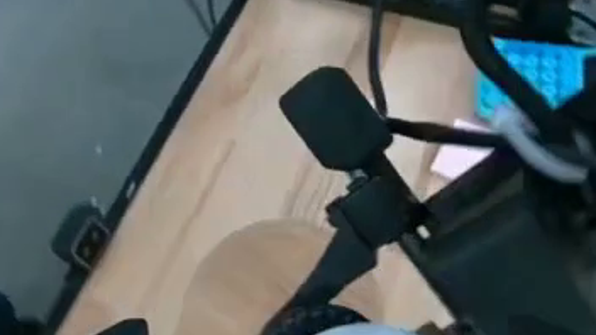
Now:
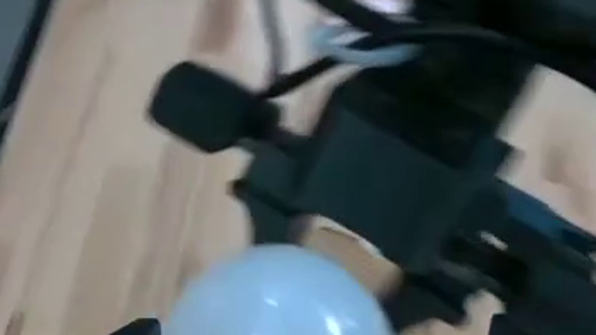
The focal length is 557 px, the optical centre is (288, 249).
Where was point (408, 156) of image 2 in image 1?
moved
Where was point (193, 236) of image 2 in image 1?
hidden
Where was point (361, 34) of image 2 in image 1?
moved
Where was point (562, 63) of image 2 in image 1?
moved
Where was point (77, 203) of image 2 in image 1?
[180, 280]
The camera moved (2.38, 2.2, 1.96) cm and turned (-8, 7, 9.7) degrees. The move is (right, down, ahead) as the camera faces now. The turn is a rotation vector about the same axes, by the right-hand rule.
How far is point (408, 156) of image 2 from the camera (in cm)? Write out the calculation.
Match in image 1: it moved, so can't triangulate
Estimated depth ≈ 14.7 cm
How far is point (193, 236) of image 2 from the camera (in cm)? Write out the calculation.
Match in image 1: hidden, so can't triangulate
Estimated depth ≈ 52.1 cm
